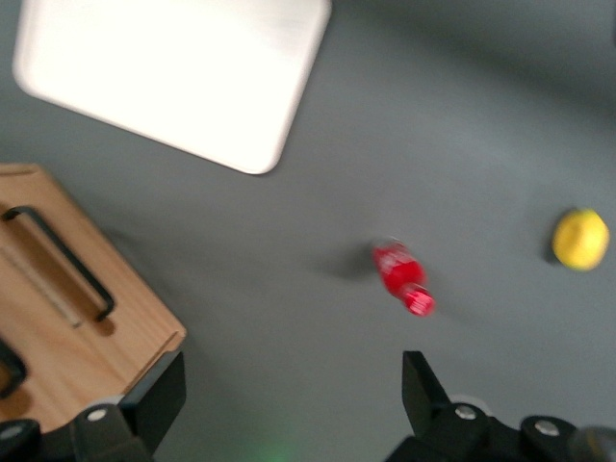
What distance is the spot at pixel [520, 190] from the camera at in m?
It's about 0.548 m away.
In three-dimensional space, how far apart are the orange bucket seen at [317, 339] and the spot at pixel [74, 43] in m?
I don't see the orange bucket anywhere in the frame.
